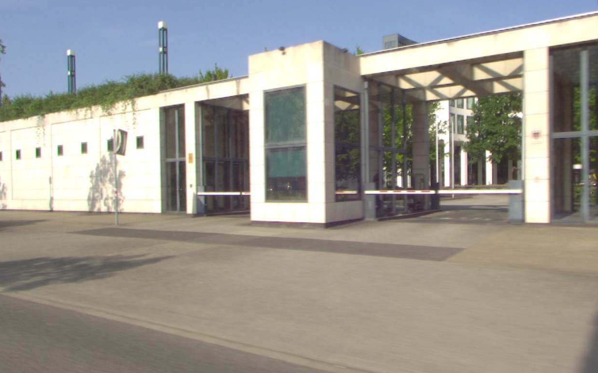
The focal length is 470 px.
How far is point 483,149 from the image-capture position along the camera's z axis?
56378mm

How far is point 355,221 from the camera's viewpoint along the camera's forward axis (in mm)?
15889

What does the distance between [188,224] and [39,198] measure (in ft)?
55.2

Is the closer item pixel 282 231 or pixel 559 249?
pixel 559 249

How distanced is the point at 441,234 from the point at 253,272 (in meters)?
6.17

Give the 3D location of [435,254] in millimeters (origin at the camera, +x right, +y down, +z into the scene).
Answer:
(2822, 1352, 9492)

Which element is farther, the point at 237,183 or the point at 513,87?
the point at 237,183

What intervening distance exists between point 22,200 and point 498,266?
3058cm

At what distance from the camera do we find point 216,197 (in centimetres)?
2203

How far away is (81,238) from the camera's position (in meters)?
14.3

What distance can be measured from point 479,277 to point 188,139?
1673cm

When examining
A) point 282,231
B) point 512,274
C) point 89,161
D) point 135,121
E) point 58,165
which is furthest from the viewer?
point 58,165

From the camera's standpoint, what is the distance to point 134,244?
1238 centimetres

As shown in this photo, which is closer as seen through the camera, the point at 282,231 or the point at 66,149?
the point at 282,231

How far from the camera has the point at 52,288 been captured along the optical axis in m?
7.74

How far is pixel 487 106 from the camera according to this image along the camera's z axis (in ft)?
179

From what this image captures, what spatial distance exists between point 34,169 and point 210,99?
50.2 ft

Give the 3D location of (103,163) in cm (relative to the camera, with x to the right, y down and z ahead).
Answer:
(-1021, -114, 2561)

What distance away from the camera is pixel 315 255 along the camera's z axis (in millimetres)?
9962

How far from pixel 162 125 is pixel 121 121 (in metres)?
3.09

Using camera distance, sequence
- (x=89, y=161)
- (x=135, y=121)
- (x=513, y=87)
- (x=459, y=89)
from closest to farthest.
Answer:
(x=513, y=87), (x=459, y=89), (x=135, y=121), (x=89, y=161)

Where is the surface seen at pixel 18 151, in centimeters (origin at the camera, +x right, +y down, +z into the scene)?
(-1751, -208, 3099)

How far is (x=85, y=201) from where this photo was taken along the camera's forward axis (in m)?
26.6
